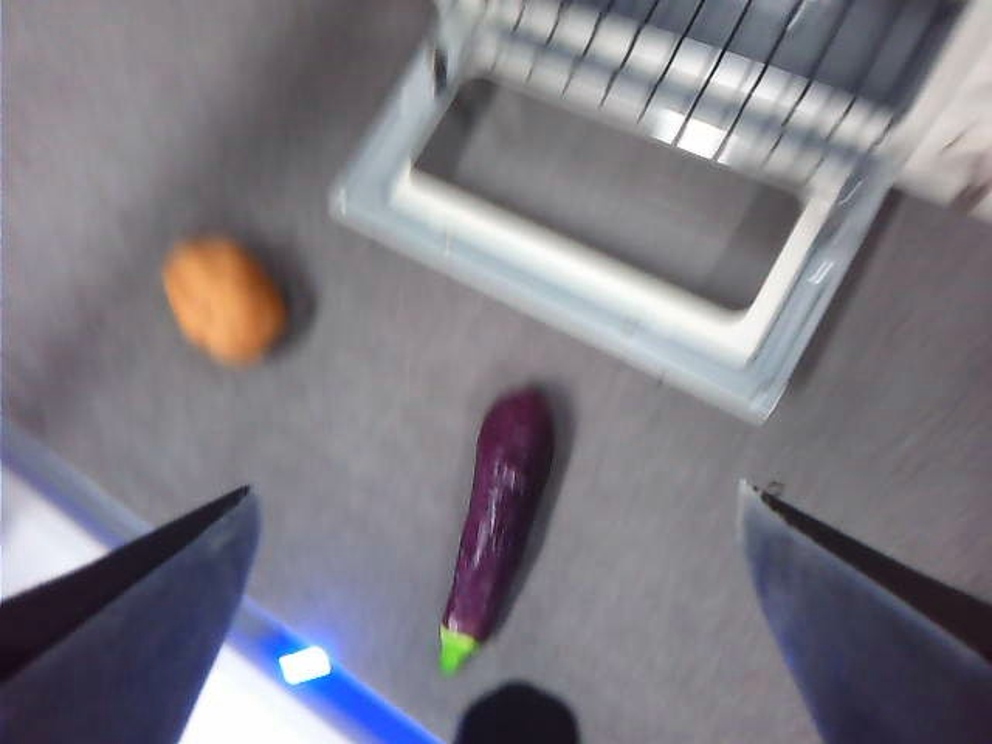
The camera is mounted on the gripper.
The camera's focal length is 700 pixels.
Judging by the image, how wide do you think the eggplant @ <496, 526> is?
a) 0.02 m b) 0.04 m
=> b
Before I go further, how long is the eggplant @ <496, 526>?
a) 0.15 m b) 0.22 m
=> a
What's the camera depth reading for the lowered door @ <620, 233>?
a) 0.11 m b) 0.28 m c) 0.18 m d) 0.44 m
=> d
